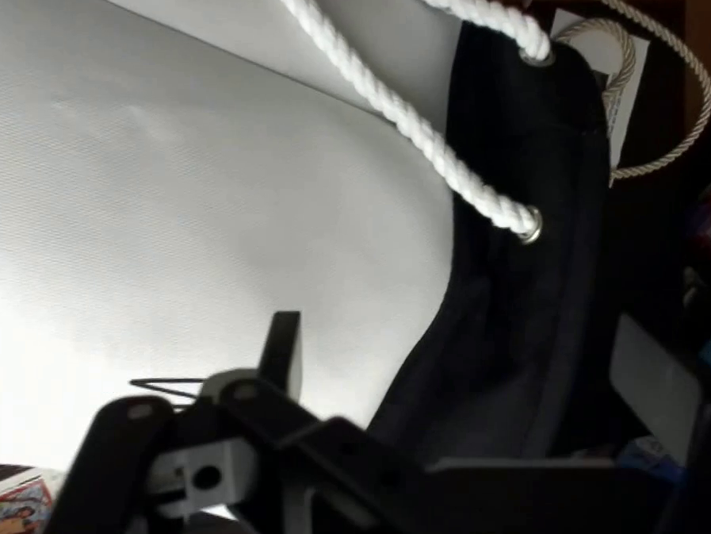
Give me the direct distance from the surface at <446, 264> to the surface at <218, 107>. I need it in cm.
about 15.7 centimeters
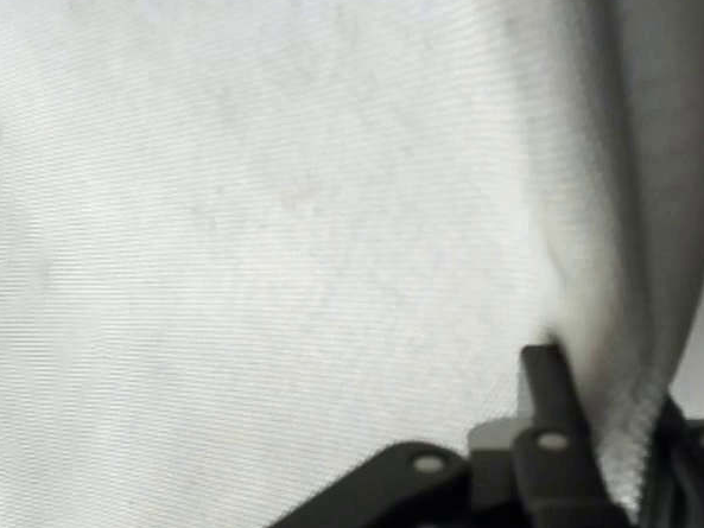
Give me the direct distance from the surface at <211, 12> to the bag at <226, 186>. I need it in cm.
about 4.0 centimeters
